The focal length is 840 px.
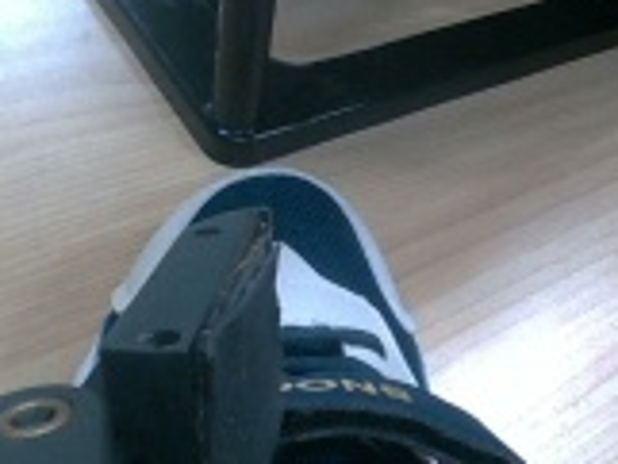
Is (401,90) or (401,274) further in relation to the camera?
(401,90)

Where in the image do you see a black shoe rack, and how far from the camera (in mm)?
(366, 78), 317 mm

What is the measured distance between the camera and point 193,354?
3.10 inches

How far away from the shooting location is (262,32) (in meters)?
0.263

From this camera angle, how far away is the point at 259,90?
28.0 cm

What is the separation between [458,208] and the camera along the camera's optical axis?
0.297 metres

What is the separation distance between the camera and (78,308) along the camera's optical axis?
250 millimetres

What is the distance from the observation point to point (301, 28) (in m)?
0.346

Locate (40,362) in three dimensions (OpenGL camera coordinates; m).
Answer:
(-0.073, -0.036, -0.238)

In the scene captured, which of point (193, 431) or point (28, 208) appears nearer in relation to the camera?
point (193, 431)

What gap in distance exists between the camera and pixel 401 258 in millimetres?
279

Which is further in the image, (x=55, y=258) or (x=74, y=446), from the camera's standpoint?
(x=55, y=258)

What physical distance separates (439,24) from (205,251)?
290mm

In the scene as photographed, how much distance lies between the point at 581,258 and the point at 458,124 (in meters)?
0.073

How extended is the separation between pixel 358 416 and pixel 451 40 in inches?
9.60

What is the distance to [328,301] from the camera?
20.1 cm

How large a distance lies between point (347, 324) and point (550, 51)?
8.16 inches

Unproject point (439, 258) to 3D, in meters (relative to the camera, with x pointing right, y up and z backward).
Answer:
(0.045, -0.009, -0.281)
